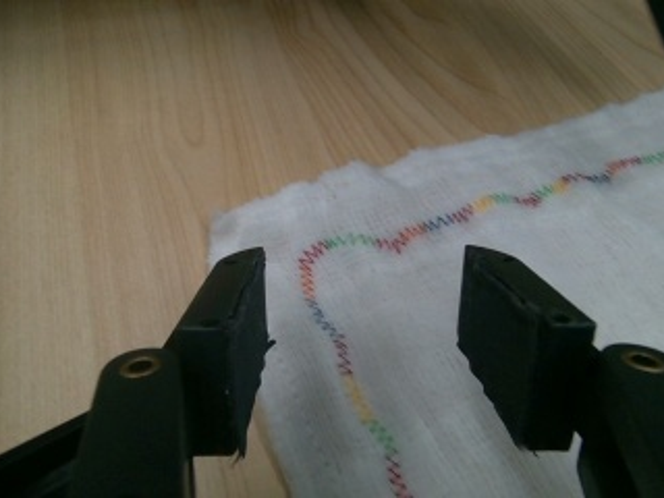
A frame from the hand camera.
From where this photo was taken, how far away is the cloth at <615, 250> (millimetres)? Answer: 162 millimetres
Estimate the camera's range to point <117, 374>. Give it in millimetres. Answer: 62 millimetres
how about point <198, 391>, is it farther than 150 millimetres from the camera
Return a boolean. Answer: False
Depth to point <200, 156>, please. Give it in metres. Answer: 0.168 metres
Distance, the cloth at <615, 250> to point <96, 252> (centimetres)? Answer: 17.9 centimetres
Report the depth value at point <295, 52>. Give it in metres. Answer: 0.203 metres
